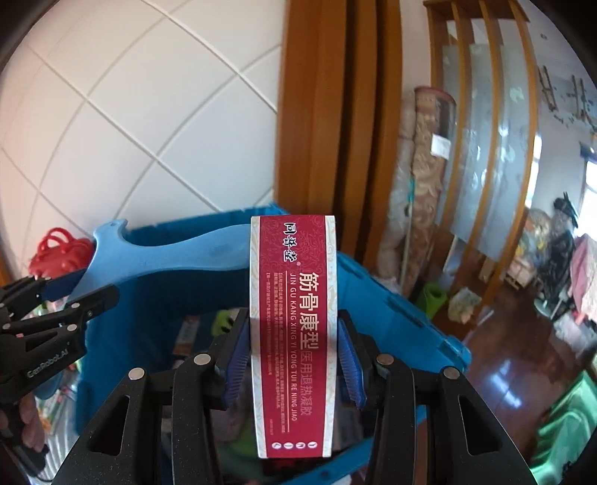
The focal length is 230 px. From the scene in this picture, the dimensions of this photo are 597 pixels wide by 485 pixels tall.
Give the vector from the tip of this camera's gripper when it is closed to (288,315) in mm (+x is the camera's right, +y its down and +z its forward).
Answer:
(-4, -9, -27)

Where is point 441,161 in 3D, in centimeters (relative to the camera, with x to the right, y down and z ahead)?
(64.6, -40.9, 79.4)

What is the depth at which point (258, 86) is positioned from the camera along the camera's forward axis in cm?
63.0

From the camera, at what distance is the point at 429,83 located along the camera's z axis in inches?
31.50

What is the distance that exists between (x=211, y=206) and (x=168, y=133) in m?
0.315

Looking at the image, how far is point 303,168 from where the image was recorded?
738 mm

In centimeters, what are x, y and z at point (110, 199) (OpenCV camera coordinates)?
(-66.6, -20.0, 62.2)

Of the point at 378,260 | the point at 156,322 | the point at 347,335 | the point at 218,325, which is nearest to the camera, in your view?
the point at 347,335

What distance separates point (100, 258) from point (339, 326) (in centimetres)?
20.5

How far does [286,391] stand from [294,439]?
0.095 feet

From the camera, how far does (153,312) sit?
0.462m

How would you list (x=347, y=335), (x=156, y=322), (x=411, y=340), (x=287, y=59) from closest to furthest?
(x=347, y=335)
(x=411, y=340)
(x=156, y=322)
(x=287, y=59)

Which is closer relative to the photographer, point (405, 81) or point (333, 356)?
point (333, 356)

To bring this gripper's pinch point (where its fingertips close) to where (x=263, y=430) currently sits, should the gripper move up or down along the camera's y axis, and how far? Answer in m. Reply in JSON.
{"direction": "down", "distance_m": 0.049}

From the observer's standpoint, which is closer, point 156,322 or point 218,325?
point 218,325

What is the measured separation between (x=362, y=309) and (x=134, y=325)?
37.9 centimetres

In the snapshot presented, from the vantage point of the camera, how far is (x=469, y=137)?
786 millimetres

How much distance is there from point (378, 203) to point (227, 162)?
59.7 cm

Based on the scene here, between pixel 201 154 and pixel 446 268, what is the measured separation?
4.608 feet

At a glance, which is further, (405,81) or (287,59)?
(405,81)

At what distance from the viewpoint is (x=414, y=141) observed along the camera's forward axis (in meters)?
0.817

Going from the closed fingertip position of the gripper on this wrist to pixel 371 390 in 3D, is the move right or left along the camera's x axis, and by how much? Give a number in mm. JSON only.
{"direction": "right", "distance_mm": 24}

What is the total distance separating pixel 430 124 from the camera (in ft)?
2.397

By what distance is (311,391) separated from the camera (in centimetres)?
9.5

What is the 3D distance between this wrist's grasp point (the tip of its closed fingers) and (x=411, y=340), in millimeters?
194

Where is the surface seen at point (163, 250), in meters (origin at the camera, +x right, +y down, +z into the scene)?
(-0.103, -0.003, 0.163)

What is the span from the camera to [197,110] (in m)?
0.607
